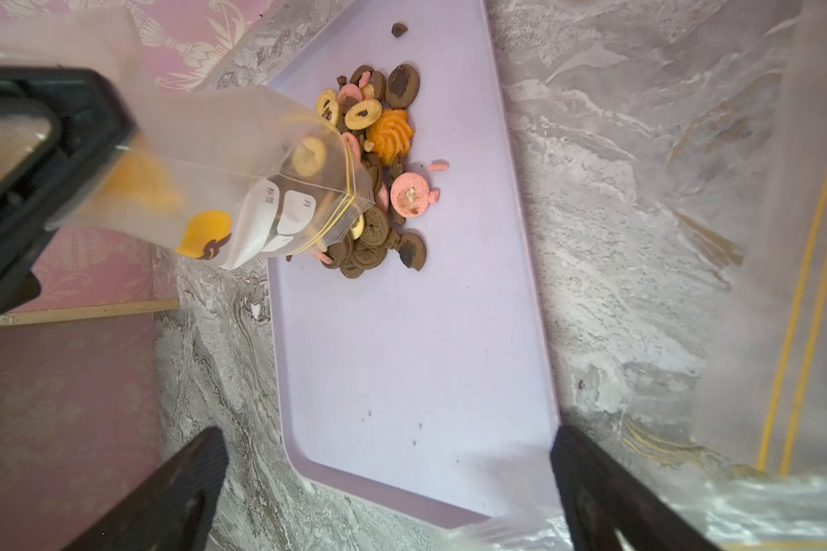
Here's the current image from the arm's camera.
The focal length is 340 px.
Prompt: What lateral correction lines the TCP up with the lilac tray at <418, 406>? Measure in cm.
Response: right 2.4 cm

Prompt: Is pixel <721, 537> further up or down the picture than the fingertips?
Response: down

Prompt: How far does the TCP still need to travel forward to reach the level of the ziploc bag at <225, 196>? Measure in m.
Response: 0.058 m

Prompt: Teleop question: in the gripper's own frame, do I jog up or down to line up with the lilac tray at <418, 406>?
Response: down

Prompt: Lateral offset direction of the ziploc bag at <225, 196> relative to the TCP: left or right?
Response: left

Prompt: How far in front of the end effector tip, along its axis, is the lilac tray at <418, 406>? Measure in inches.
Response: 4.5 in

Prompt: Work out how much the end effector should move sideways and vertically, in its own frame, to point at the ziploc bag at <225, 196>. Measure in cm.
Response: left 6.0 cm, up 5.0 cm

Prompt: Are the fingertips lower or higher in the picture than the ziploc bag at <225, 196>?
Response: lower

